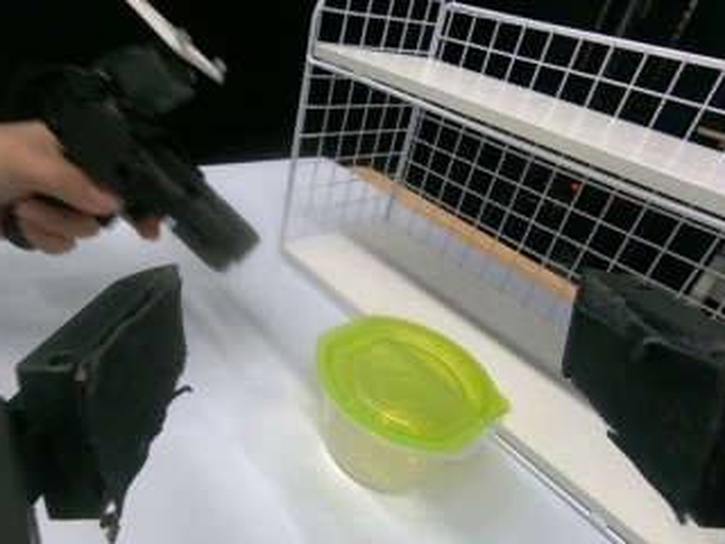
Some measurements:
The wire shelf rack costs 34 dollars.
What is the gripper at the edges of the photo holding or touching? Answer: The gripper is open and isn't holding anything.
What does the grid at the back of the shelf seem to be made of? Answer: White metal wire
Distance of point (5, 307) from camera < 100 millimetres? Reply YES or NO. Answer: NO
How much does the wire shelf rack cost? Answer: 34 dollars
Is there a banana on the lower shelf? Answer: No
